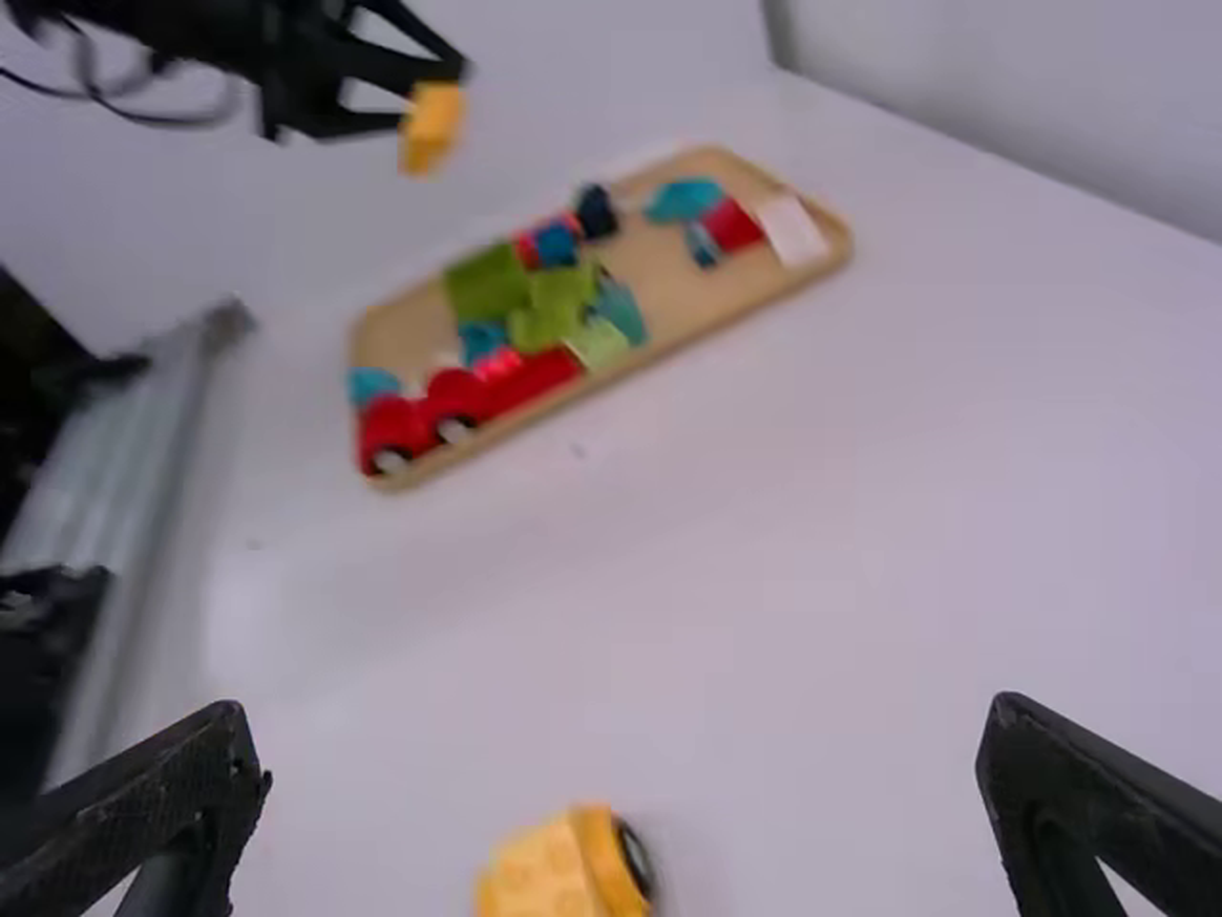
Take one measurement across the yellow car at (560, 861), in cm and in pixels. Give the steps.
Real size: about 5.4 cm
Endpoints: (493, 861), (648, 861)
Size in the image = 648 - 493 = 155 px
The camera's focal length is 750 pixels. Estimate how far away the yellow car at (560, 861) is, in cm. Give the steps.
Distance = focal length * real size / size in the image = 750 * 5.4 / 155 = 26.1 cm
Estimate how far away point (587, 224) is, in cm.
63.1
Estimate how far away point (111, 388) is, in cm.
72.1
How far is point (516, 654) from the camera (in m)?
0.372
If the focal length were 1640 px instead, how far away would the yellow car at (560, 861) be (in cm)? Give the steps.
Distance = focal length * real size / size in the image = 1640 * 5.4 / 155 = 57.1 cm
